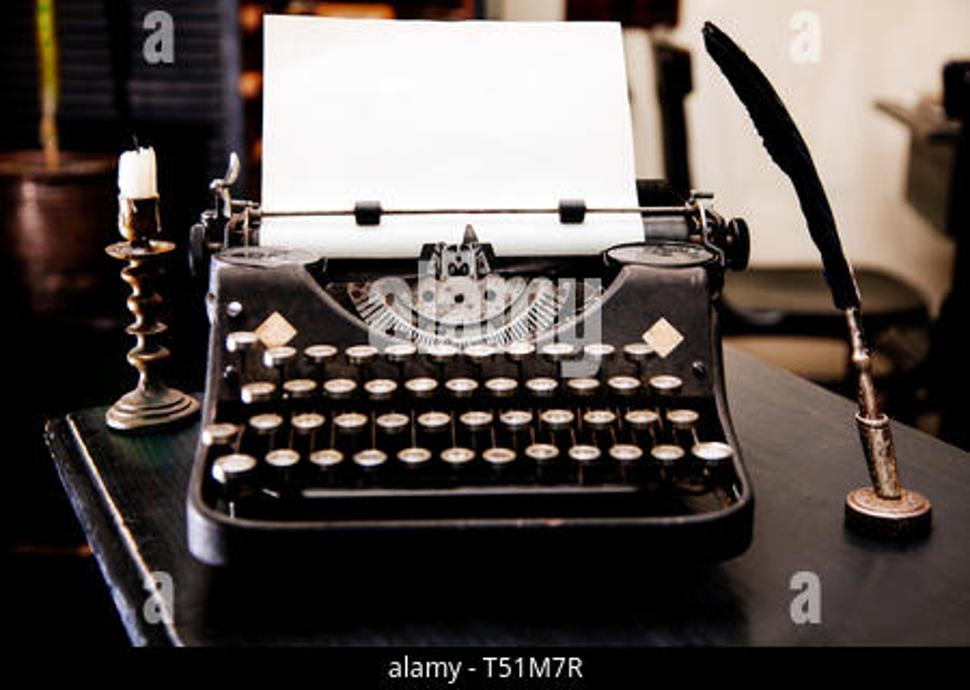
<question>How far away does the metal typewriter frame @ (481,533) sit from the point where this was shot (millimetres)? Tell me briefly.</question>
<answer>791 mm, roughly.</answer>
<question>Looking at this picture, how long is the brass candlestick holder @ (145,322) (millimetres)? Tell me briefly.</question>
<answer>I'd put the brass candlestick holder @ (145,322) at 147 mm.</answer>
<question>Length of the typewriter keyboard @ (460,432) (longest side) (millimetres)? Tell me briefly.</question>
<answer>290 mm end to end.</answer>
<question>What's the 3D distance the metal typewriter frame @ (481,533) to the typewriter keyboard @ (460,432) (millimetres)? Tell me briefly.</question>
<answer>The distance is about 142 mm.</answer>
